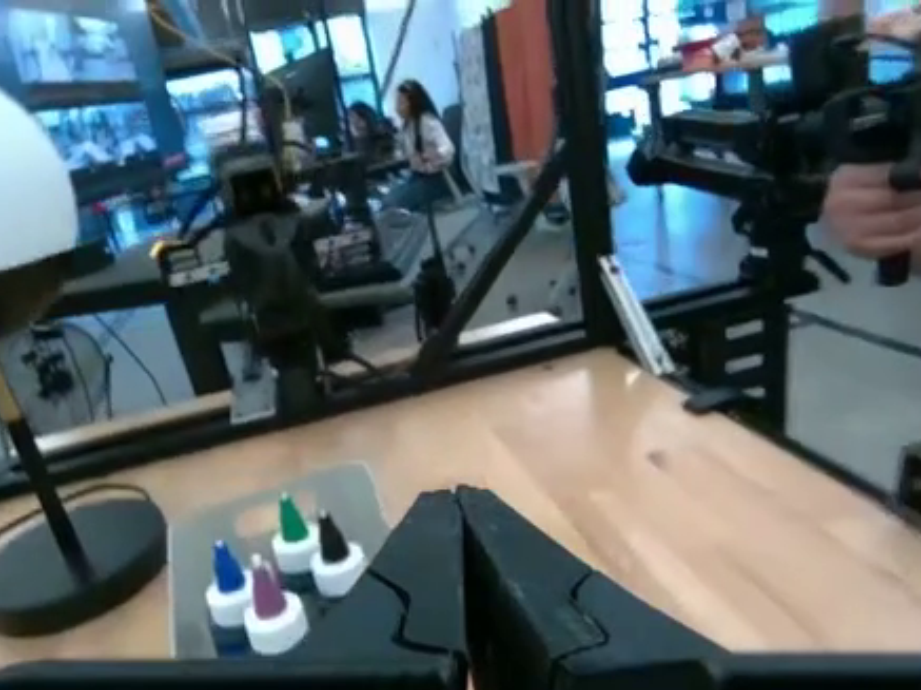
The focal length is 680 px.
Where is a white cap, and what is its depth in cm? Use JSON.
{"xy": [264, 629], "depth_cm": 30.8}
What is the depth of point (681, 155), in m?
0.90
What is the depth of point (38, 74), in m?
1.19
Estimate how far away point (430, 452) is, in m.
0.65
